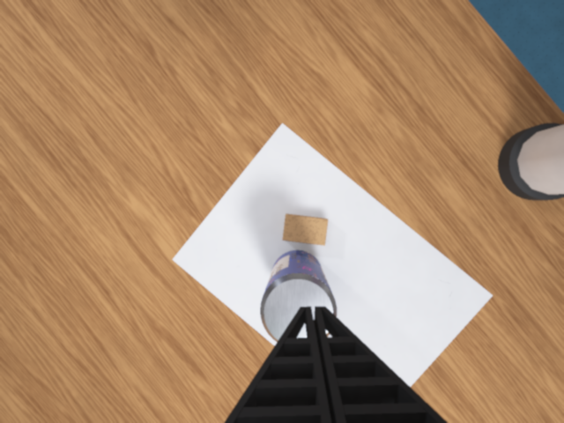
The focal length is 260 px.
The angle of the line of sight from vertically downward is 3°.
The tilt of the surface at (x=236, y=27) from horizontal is 0°.
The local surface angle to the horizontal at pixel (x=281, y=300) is 0°.
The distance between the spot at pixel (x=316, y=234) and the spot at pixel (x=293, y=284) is 11.2 centimetres.
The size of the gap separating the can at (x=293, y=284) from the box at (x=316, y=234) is 1.1 centimetres.
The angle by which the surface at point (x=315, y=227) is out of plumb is 90°.
